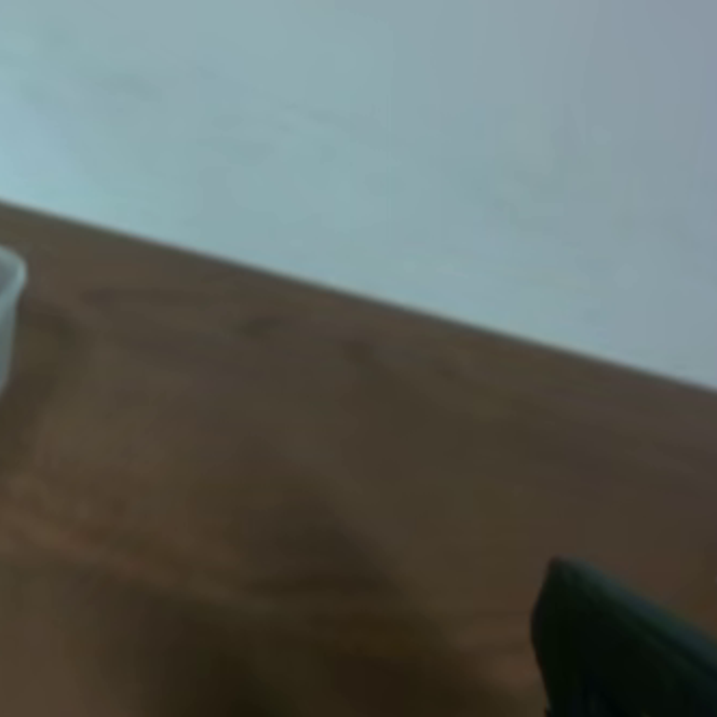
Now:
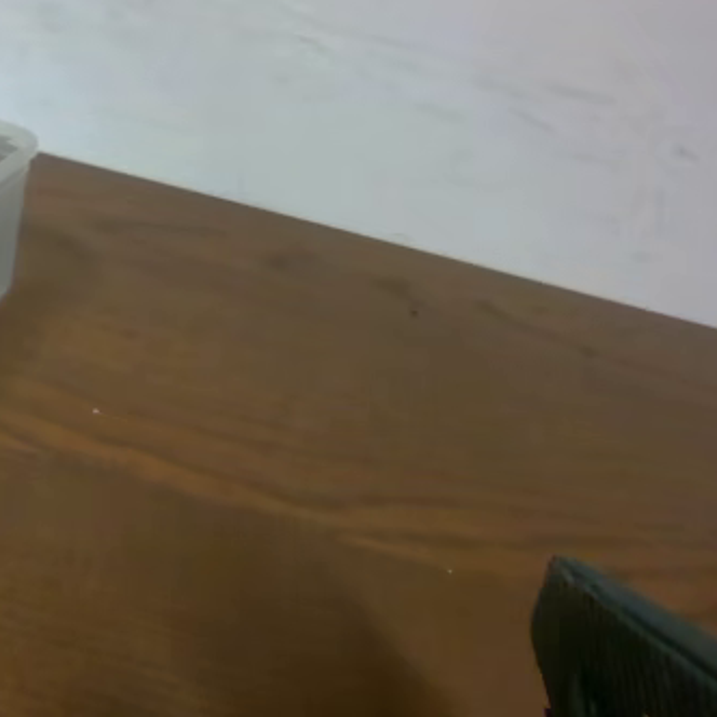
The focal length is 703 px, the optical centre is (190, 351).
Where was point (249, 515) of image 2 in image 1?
[210, 602]
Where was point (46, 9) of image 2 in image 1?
[35, 89]
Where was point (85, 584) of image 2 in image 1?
[72, 675]
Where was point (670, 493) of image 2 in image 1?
[581, 561]
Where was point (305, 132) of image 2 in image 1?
[278, 202]
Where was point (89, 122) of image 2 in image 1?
[78, 187]
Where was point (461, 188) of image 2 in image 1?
[422, 253]
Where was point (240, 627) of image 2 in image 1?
[197, 710]
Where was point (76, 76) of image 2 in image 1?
[65, 148]
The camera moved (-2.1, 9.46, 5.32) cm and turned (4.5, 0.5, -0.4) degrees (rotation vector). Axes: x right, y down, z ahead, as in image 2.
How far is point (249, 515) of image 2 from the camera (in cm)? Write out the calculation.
Match in image 1: (210, 602)
Lens distortion: small
Corrected for the turn = (210, 602) rotated by (-4.5, -0.5, 0.4) degrees = (202, 666)
Parallax in y = 666 - 515 = 151 px
Pixels from centre = 666 - 351 = 315 px
Depth = (focal length * move down - pixels from centre * move ahead) / parallax = (703 * 9.46 - 315 * 5.32) / 151 = (6650.38 - 1675.8) / 151 = 4974.58 / 151 = 32.9 cm
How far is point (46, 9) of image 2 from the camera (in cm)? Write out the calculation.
Match in image 1: (35, 89)
Lens distortion: small
Corrected for the turn = (35, 89) rotated by (-4.5, -0.5, 0.4) degrees = (34, 149)
Parallax in y = 149 - 9 = 140 px
Pixels from centre = 149 - 351 = -202 px
Depth = (focal length * move down - pixels from centre * move ahead) / parallax = (703 * 9.46 - (-202) * 5.32) / 140 = (6650.38 - (-1074.64)) / 140 = 7725.02 / 140 = 55.2 cm
